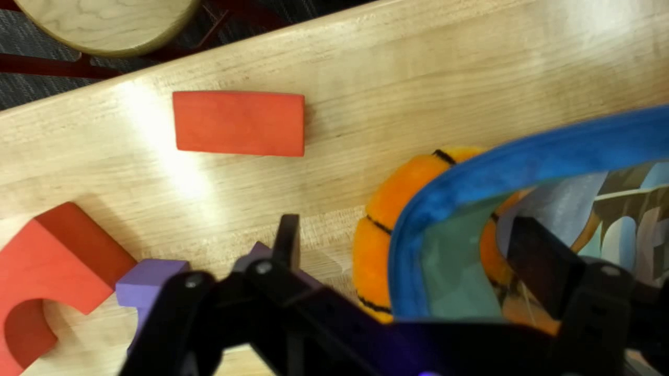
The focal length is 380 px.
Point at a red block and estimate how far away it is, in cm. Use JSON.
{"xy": [228, 121], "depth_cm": 23.1}
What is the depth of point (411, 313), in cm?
15.7
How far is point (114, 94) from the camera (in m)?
0.266
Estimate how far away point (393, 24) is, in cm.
24.0
